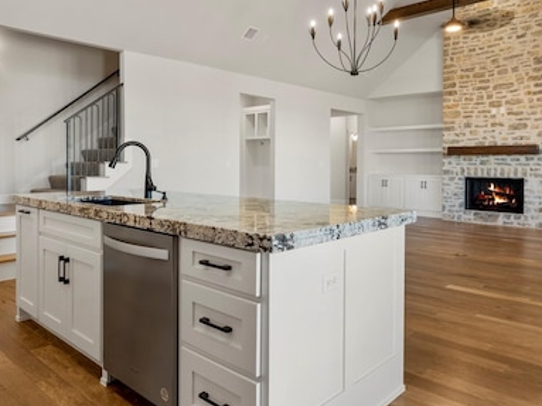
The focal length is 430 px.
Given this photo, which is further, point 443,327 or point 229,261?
point 443,327

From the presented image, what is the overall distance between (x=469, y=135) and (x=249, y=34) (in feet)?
15.5

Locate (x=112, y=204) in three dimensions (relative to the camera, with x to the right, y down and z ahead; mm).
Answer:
(-1014, 4, 2657)

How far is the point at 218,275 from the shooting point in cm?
155

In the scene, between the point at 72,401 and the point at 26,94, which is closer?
the point at 72,401

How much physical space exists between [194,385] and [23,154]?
5601 millimetres

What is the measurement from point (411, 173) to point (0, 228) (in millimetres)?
8000

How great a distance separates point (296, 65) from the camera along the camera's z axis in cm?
745

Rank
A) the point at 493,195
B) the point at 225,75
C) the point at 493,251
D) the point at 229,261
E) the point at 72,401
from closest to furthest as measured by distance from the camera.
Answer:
the point at 229,261 → the point at 72,401 → the point at 493,251 → the point at 225,75 → the point at 493,195

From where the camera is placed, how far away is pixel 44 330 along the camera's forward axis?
289 cm

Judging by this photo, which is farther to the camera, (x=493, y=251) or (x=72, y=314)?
(x=493, y=251)

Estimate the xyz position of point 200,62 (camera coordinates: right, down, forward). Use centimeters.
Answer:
(-111, -219, 642)

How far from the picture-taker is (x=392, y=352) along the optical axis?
218 cm

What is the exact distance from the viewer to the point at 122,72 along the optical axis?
5.59m

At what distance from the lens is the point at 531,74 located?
7546 millimetres

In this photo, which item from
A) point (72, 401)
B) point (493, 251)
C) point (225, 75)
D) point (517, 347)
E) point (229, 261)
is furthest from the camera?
point (225, 75)

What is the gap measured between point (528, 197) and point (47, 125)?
8.04m

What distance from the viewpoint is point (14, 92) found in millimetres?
5769

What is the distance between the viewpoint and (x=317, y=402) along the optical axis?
1699 mm

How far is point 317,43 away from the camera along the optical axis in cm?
722

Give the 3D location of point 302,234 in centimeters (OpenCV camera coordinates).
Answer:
(10, 10, 146)

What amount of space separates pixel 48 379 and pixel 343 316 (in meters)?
1.59

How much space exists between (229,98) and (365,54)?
3003mm
